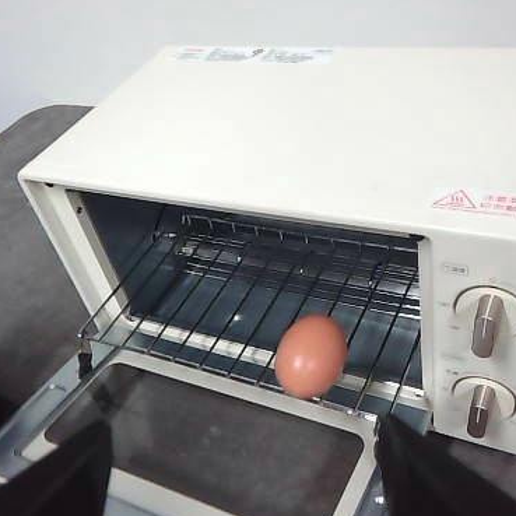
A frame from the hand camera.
Prompt: Which way do you shift the gripper sideways to widen the gap between it and the small reddish-brown egg seen at (312, 355)?
(A) right
(B) left
Response: B

Prompt: Hey, is the whole oven seen at (372, 120) at most 0.17 m away from the gripper's fingertips if you measure in a straight line?
(A) Yes
(B) No
Response: B

Prompt: Toward the small reddish-brown egg seen at (312, 355) in the image: is the whole oven seen at (372, 120) moved up or down?
(A) down
(B) up
Response: A

Prompt: Would advancing the gripper 0.1 m along its pointing direction carry the fingertips beyond the point level with the small reddish-brown egg seen at (312, 355)?
(A) Yes
(B) No
Response: B

